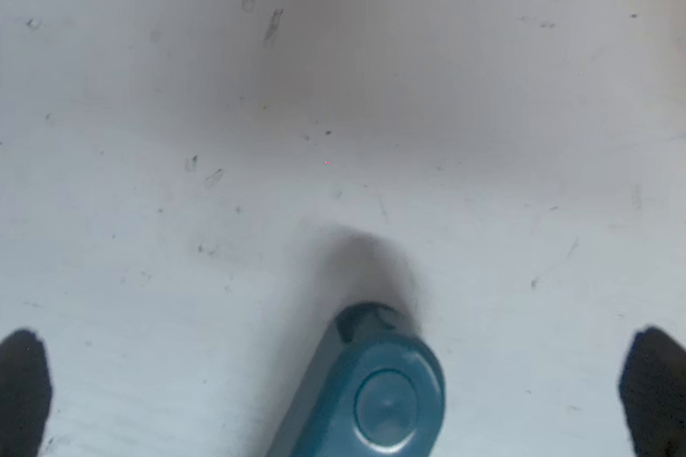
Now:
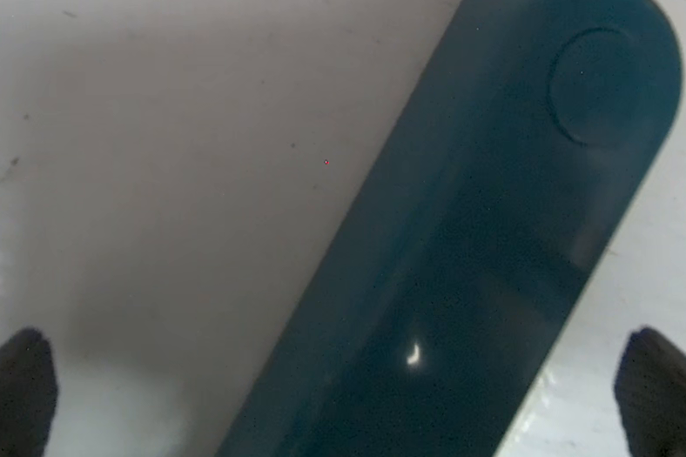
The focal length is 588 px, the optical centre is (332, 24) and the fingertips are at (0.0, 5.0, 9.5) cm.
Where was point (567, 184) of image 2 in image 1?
out of view
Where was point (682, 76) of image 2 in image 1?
[444, 397]
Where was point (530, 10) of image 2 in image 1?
[343, 358]
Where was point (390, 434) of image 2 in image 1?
out of view
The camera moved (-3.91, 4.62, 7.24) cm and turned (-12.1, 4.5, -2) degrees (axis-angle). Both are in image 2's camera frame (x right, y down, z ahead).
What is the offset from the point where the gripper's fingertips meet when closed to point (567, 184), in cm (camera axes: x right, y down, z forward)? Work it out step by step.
In image 1: out of view, so can't triangulate
Depth by eye ≈ 8.7 cm
Right of the camera ≈ 3.5 cm
Down from the camera ≈ 2.2 cm
From the fingertips = (right, down, depth) − fingertips = (3.5, 2.2, 8.7) − (0.0, 5.0, 9.5) = (3.5, -2.8, -0.8) cm
Between the fingers? no
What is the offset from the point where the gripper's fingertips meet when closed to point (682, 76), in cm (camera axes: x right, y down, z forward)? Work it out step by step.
In image 1: (444, 397)
Lens distortion: small
With the camera's turn undone = (444, 397) rotated by (12.1, -4.5, 2) degrees = (378, 241)
Shift in x = 378 − 682 = -304 px
Pixels from centre = 378 − 332 = 46 px
Depth = (focal length × move right − pixels from centre × move ahead) ÷ shift = (588 × (-3.91) − 46 × 7.24) ÷ (-304) = (-2299.08 − 333.04) ÷ (-304) = -2632.12 ÷ (-304) = 8.7 cm
Right of the camera = (x − centre x) × depth ÷ focal length = (682 − 332) × 8.7 ÷ 588 = 5.2 cm
Down from the camera = (y − centre y) × depth ÷ focal length = (76 − 24) × 8.7 ÷ 588 = 0.8 cm
From the fingertips = (right, down, depth) − fingertips = (5.2, 0.8, 8.7) − (0.0, 5.0, 9.5) = (5.2, -4.2, -0.8) cm
Between the fingers? no
